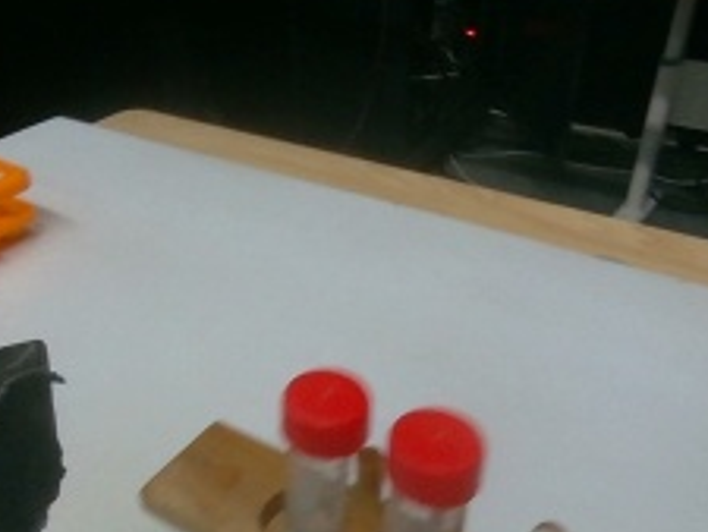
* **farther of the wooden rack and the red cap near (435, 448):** wooden rack
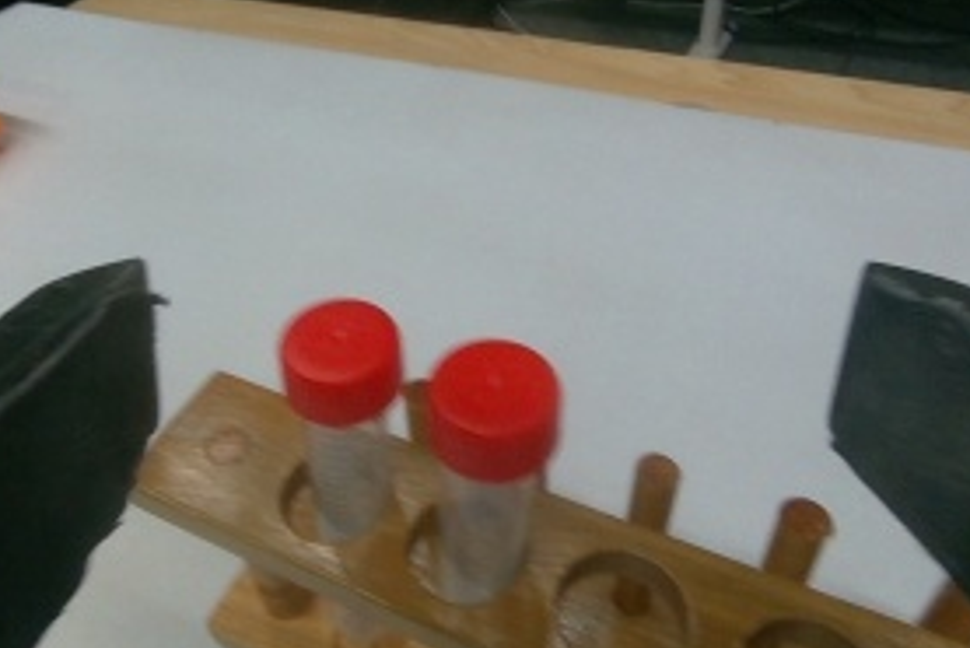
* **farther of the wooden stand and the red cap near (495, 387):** wooden stand
